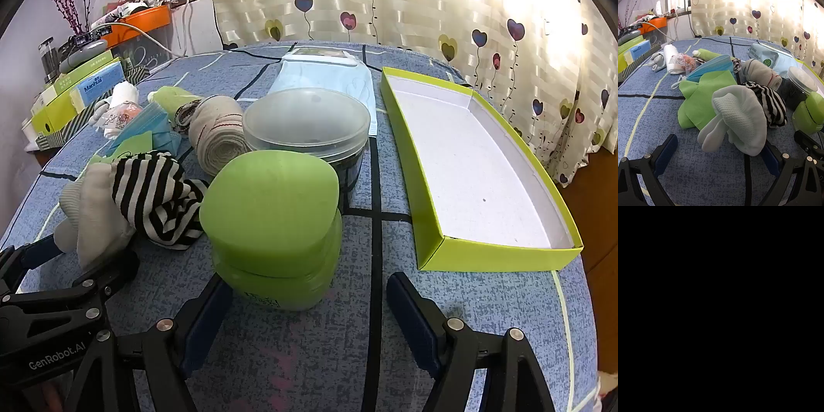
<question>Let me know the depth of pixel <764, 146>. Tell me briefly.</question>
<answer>Looks like 84 mm.</answer>
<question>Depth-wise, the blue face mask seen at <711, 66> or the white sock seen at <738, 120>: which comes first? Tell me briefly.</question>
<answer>I'd say the white sock.</answer>
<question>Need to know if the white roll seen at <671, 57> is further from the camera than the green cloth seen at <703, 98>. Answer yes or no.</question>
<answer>yes</answer>
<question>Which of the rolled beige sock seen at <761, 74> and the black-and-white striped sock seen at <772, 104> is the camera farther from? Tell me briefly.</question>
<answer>the rolled beige sock</answer>
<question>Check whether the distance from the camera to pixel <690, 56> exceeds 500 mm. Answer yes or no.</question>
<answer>no</answer>
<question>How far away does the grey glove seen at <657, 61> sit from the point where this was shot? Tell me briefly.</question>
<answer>181 mm, roughly.</answer>
